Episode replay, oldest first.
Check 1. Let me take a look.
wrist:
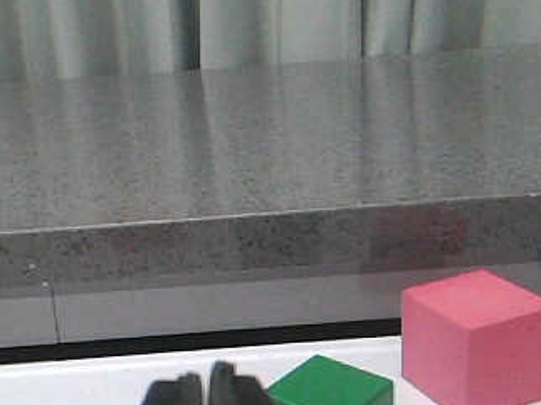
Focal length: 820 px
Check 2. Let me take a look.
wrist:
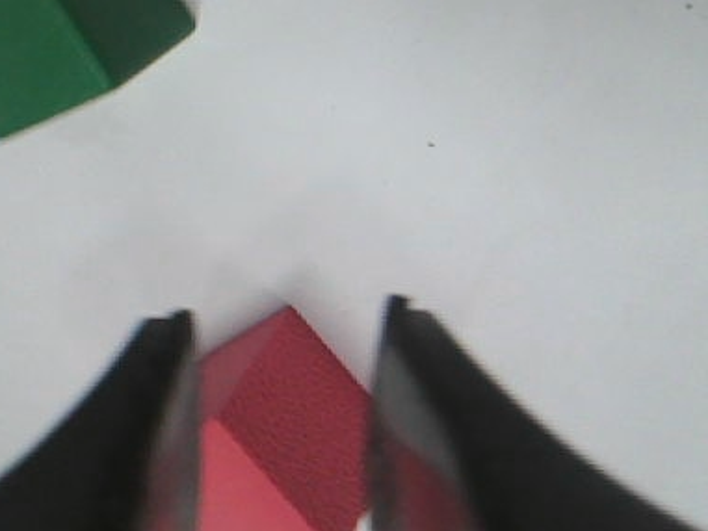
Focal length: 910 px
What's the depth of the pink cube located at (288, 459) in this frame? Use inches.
10.5 in

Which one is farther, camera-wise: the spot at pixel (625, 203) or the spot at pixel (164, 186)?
the spot at pixel (164, 186)

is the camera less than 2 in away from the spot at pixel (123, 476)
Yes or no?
no

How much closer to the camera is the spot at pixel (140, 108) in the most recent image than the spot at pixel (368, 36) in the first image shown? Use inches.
33.9 in

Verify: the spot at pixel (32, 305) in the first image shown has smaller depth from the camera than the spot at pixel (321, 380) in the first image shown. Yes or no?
no

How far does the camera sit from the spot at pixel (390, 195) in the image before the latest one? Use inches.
21.7 in

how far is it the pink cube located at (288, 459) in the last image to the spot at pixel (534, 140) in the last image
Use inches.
4.4 in

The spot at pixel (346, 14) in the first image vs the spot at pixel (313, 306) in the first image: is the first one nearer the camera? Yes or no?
no

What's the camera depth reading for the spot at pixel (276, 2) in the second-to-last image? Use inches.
44.3 in

